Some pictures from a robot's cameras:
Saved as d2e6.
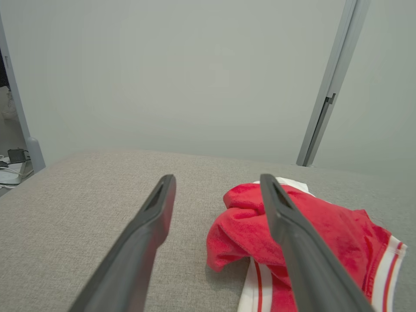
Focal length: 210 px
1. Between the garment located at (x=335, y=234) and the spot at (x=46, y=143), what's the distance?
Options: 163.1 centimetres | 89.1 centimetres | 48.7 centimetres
89.1 centimetres
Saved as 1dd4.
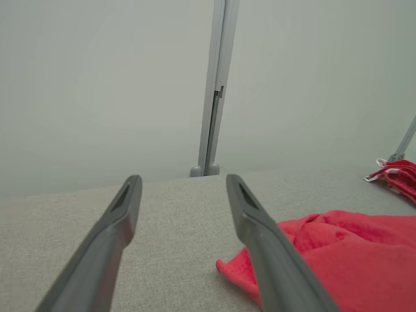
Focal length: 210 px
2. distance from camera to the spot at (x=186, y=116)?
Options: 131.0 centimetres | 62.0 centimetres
62.0 centimetres
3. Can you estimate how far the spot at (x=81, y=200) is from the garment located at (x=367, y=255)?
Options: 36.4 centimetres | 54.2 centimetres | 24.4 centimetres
36.4 centimetres
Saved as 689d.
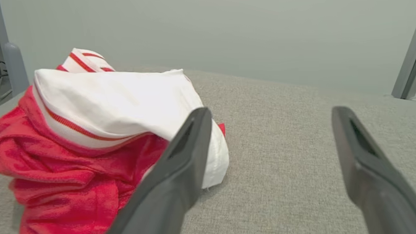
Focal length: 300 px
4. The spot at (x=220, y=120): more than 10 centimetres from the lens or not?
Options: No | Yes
Yes
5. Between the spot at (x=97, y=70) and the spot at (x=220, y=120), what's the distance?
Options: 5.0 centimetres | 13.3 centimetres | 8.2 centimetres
13.3 centimetres
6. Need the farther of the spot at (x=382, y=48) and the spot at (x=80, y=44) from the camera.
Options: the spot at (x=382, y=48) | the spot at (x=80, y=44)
the spot at (x=80, y=44)
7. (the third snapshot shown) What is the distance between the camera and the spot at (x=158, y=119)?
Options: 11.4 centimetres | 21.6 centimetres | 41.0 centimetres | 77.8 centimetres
21.6 centimetres
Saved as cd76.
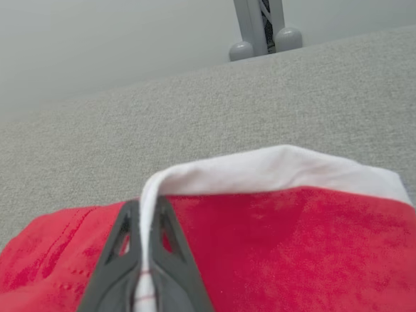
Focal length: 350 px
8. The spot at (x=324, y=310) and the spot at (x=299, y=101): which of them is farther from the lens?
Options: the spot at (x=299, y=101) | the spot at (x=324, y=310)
the spot at (x=299, y=101)
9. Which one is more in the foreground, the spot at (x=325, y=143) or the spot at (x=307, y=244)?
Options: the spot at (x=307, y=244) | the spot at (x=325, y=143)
the spot at (x=307, y=244)
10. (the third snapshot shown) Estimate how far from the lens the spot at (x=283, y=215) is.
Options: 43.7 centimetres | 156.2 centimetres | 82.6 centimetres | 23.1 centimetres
23.1 centimetres
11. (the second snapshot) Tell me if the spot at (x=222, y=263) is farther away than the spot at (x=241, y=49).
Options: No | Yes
No
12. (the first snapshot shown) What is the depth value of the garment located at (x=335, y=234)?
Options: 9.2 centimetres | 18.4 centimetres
18.4 centimetres
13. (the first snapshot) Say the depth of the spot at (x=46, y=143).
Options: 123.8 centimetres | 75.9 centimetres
75.9 centimetres
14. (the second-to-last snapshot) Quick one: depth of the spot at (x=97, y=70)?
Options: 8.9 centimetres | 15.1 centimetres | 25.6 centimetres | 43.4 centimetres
25.6 centimetres
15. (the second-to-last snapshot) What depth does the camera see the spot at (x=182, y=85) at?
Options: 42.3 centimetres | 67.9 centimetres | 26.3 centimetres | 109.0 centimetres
26.3 centimetres
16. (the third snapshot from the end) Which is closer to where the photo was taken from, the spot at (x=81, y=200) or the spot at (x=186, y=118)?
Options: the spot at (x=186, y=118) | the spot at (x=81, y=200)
the spot at (x=81, y=200)
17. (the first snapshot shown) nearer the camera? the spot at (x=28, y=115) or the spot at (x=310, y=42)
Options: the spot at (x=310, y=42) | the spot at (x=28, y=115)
the spot at (x=310, y=42)
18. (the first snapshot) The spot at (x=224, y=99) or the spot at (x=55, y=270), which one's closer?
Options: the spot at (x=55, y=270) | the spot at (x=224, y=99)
the spot at (x=55, y=270)
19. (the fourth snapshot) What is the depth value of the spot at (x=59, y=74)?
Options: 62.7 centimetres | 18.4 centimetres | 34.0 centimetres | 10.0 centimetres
62.7 centimetres
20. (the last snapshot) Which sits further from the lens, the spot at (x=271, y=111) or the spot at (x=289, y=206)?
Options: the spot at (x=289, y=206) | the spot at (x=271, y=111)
the spot at (x=271, y=111)
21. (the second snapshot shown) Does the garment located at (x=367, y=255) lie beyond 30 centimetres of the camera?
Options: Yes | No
No
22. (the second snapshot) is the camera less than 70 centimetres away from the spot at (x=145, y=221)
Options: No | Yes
Yes
